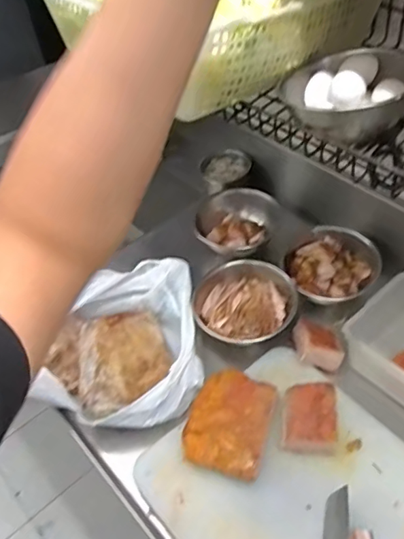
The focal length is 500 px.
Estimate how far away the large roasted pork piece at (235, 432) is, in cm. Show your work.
Edge pixels: (241, 371), (208, 470)
Actual size ≈ 16.1 cm
Size in pixels = √((241 - 208)² + (470 - 371)²) = 104 px
Depth = focal length × actual size / size in pixels = 500 × 16.1 / 104 = 77.4 cm
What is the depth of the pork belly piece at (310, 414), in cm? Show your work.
Edge pixels: (310, 382), (310, 453)
Actual size ≈ 10.8 cm
Size in pixels = 453 - 382 = 71 px
Depth = focal length × actual size / size in pixels = 500 × 10.8 / 71 = 76.1 cm
